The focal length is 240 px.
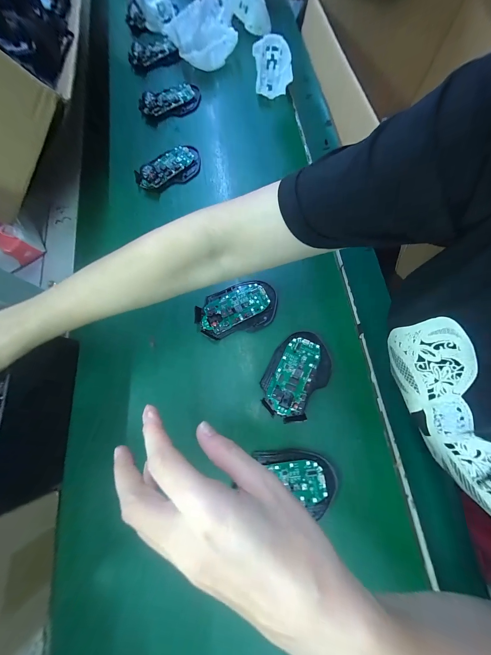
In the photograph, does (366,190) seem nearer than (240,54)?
Yes

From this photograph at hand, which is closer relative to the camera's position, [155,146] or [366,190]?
[366,190]

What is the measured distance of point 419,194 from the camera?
0.486 ft

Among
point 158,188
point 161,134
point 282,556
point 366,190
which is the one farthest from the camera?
point 161,134

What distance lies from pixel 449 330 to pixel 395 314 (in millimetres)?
48

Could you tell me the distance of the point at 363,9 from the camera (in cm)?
49.9

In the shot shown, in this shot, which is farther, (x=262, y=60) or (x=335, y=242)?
(x=262, y=60)

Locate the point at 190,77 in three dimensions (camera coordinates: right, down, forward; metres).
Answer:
(-0.104, -0.472, 0.453)

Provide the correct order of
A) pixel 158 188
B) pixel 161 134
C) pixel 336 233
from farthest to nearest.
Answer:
pixel 161 134 > pixel 158 188 > pixel 336 233

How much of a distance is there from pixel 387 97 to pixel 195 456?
3.598 feet

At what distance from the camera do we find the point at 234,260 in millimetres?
207

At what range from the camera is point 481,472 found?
176mm

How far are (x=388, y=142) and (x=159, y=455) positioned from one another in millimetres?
230

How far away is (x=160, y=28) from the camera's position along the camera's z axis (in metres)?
0.491

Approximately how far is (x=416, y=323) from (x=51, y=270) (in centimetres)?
48.2

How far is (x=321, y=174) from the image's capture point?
164mm

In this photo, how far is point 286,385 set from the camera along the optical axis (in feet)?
0.986

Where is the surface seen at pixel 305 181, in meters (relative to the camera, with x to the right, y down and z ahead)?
(0.042, -0.102, 0.168)

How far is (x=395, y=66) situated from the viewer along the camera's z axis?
654 mm

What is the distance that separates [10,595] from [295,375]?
33.9cm

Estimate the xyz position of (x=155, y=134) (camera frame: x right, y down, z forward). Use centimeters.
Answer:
(-16.4, -35.3, 44.0)

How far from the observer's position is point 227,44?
0.446 meters

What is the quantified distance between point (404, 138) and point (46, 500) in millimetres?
455
